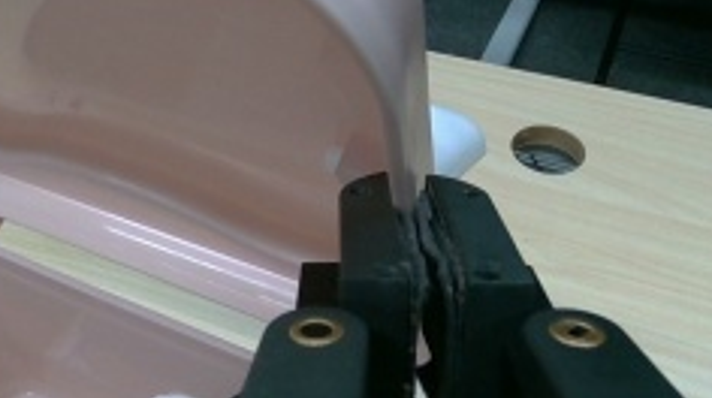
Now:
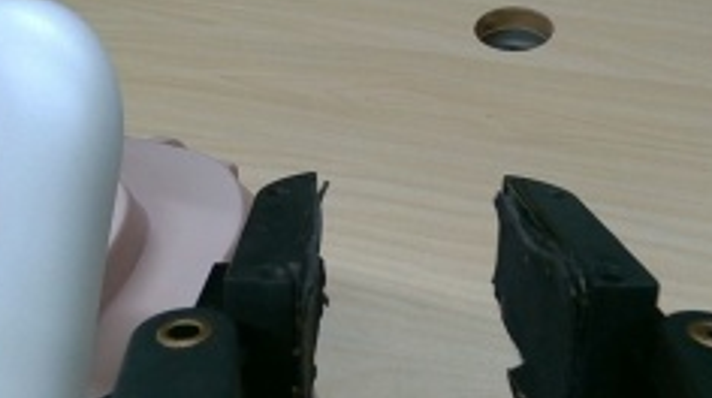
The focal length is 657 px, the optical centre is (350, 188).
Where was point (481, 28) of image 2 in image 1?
[515, 143]
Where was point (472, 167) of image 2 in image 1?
hidden
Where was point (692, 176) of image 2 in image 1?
out of view
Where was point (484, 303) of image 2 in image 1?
out of view
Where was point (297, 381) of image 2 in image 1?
on the gripper
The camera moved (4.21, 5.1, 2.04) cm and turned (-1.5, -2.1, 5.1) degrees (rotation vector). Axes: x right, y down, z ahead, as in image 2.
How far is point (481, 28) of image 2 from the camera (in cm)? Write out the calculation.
In image 1: (515, 143)
Lens distortion: small
Without the rotation = (515, 143) rotated by (1.5, 2.1, -5.1) degrees = (536, 109)
Shift in y = 109 - 28 = 81 px
Pixels from centre = 109 - 188 = -79 px
Depth = (focal length * move down - pixels from centre * move ahead) / shift = (657 * 5.1 - (-79) * 2.04) / 81 = (3350.7 - (-161.16)) / 81 = 3511.86 / 81 = 43.4 cm
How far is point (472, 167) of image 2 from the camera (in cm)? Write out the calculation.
In image 1: hidden, so can't triangulate
Depth ≈ 34.2 cm
